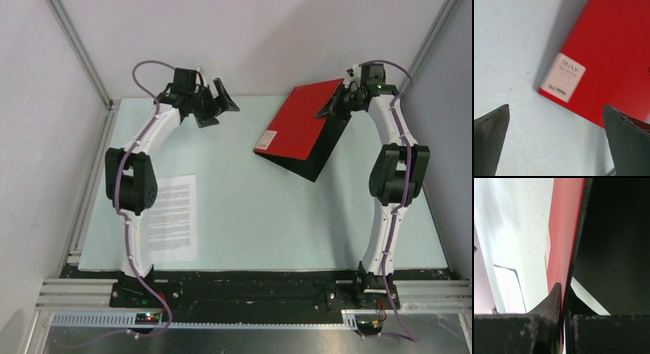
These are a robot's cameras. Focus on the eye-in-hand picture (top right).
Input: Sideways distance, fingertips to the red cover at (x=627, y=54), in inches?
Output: right 5.8 inches
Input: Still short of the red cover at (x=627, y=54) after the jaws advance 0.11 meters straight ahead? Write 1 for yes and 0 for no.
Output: 1
